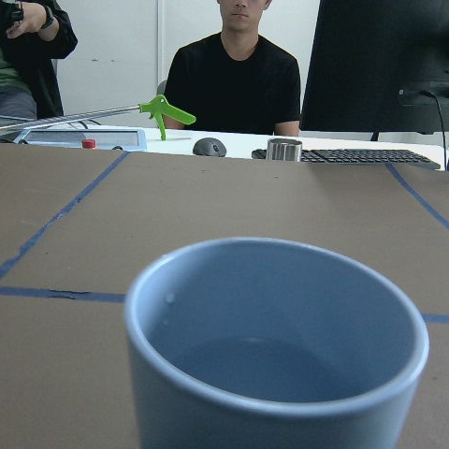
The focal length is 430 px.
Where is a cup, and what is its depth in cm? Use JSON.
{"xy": [271, 343], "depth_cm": 16.1}
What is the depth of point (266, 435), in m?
0.082
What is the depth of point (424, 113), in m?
0.775
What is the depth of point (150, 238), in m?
0.394
